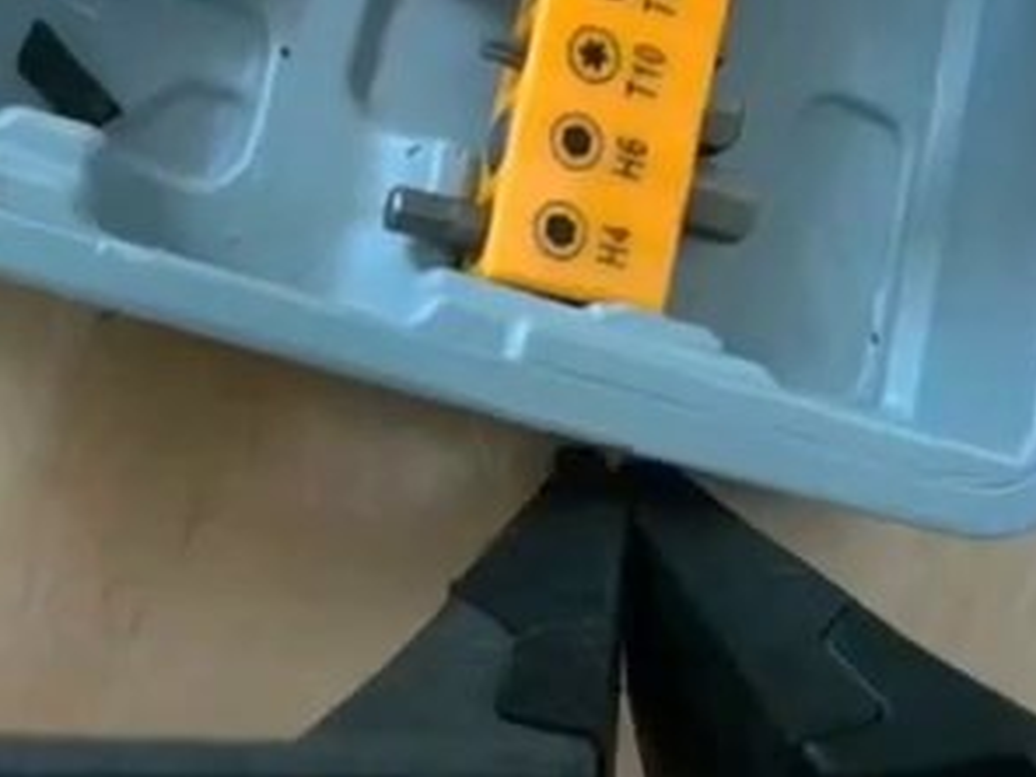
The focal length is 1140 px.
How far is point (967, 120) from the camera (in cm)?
11.6
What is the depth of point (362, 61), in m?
0.102
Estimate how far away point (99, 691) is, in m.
0.097
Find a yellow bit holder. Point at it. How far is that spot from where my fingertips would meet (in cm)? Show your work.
Where the fingertips would meet: at (607, 501), depth ~ 11.0 cm
Yellow bit holder: at (624, 29), depth ~ 9.7 cm
Ahead = object depth - fingertip depth = 9.7 - 11.0 = -1.3 cm
Right of the fingertips ~ 0.0 cm
Down from the fingertips ~ -4.2 cm
Straight-line distance = sqrt(ahead**2 + right**2 + down**2) = sqrt((-1.3)**2 + 0.0**2 + (-4.2)**2) = 4.4 cm
